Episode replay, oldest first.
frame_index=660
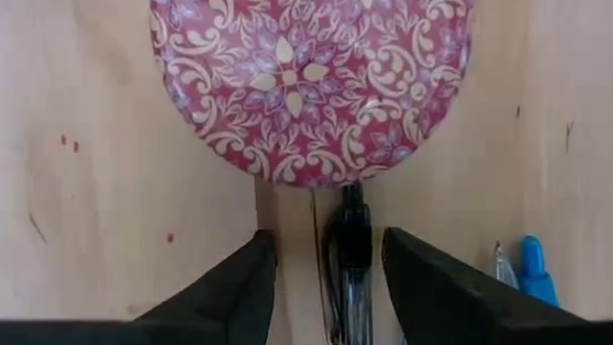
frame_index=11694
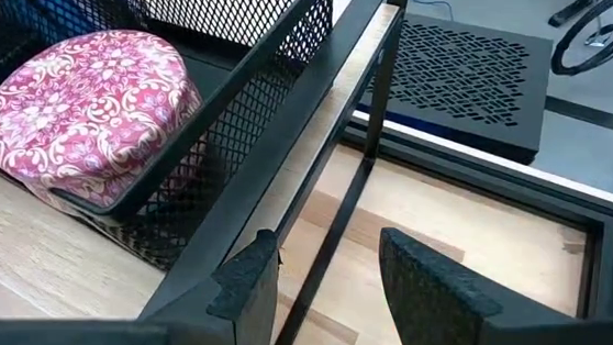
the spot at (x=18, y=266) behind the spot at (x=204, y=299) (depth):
6.3 centimeters.
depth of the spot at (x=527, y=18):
150.5 centimeters.
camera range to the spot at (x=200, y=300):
6.2 centimeters.
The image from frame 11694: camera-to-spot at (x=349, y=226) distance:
28.0 centimeters.
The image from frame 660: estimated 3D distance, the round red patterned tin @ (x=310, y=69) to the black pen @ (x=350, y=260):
6.3 centimeters.
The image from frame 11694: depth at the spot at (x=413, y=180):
29.9 centimeters.
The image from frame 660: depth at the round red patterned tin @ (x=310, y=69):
5.9 centimeters.
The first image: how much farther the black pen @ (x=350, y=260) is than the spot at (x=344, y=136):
4.3 centimeters.
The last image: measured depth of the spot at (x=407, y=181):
29.8 centimeters.
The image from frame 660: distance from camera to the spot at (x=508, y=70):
10.6 centimeters.
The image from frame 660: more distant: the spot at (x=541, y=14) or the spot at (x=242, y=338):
The spot at (x=541, y=14).
